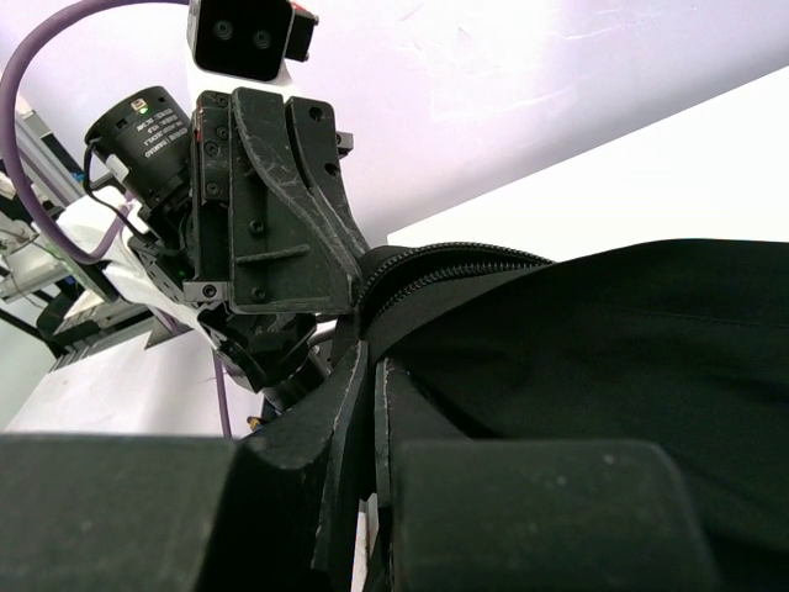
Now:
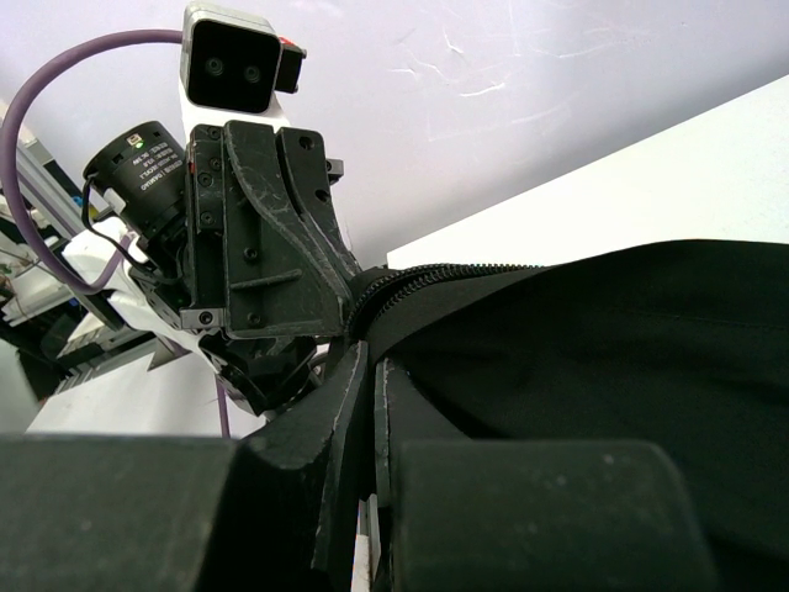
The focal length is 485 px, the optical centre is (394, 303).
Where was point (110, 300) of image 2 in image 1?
[105, 271]
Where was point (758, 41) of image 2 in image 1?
[768, 27]
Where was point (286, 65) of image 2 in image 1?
[297, 32]
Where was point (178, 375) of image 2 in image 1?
[175, 353]
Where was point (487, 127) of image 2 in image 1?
[492, 109]
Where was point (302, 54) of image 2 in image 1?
[314, 21]
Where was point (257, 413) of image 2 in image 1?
[255, 390]
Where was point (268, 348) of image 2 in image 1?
[268, 324]
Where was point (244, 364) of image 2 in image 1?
[245, 339]
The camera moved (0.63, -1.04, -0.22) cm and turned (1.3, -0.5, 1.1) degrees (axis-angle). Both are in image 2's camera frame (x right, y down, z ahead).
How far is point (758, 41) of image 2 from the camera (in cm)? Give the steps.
Match in image 1: (768, 27)
Lens distortion: small
Corrected for the turn = (768, 27) rotated by (-1.3, 0.5, -1.1) degrees = (765, 33)
Disparity in y = 33 - 41 = -8 px, too small to triangulate
Depth by eye ≈ 62.1 cm
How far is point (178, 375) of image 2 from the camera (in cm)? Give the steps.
Match in image 1: (175, 353)
Lens distortion: small
Corrected for the turn = (175, 353) rotated by (-1.3, 0.5, -1.1) degrees = (181, 368)
Disparity in y = 368 - 375 = -7 px, too small to triangulate
Depth by eye ≈ 70.9 cm
